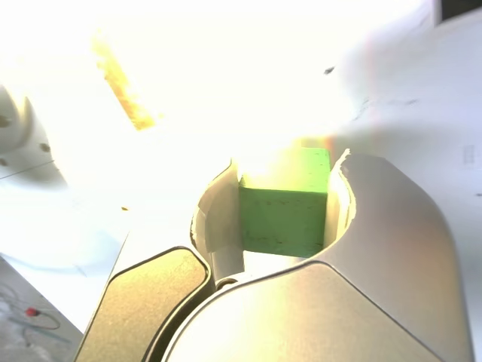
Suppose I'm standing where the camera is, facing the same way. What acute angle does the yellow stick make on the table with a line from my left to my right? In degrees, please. 64
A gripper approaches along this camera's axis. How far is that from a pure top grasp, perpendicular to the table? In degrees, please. 36
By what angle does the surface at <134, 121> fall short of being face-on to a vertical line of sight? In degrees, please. 0
